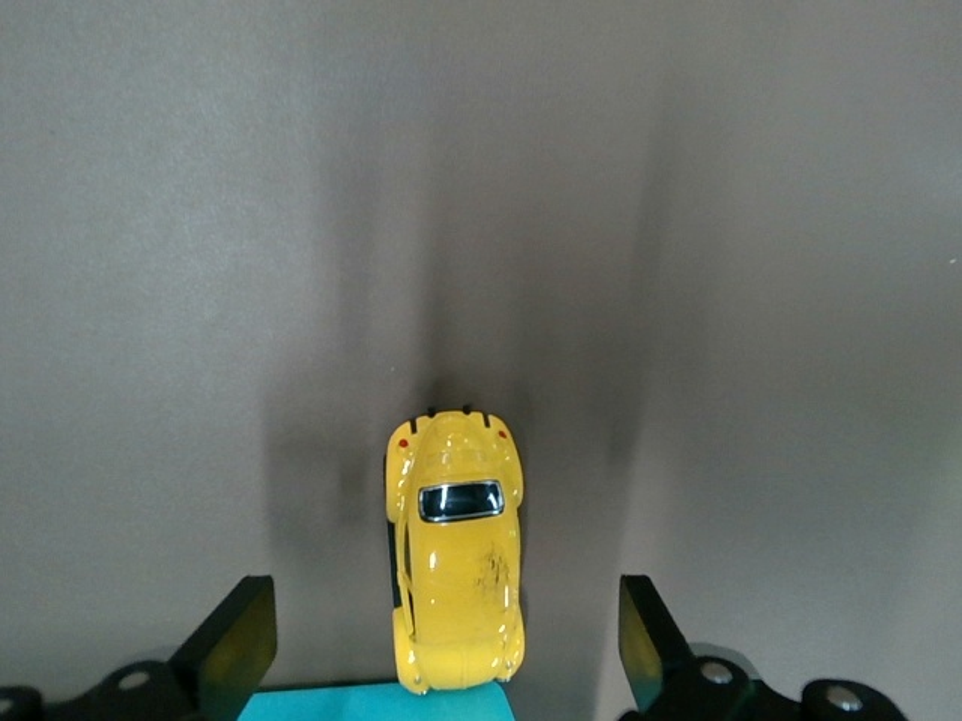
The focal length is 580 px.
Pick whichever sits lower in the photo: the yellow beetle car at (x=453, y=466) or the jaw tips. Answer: the jaw tips
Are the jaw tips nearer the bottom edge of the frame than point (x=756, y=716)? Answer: no
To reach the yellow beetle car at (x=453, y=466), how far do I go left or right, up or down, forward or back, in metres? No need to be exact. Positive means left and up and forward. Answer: 0.00, 0.03, 0.02
